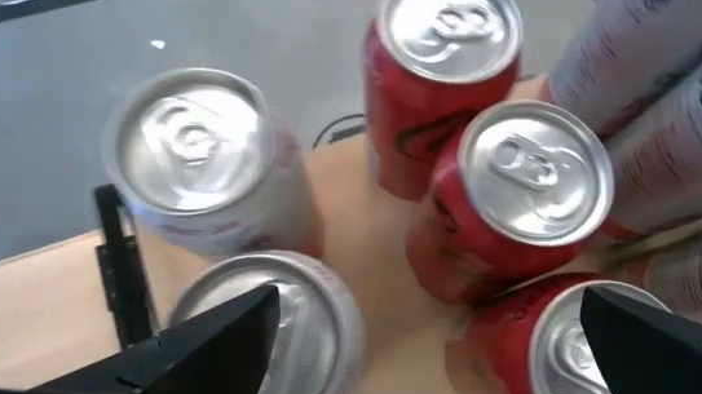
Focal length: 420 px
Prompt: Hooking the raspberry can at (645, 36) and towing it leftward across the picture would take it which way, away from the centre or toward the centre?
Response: toward the centre

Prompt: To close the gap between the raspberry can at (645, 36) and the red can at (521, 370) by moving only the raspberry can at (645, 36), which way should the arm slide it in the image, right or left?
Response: left

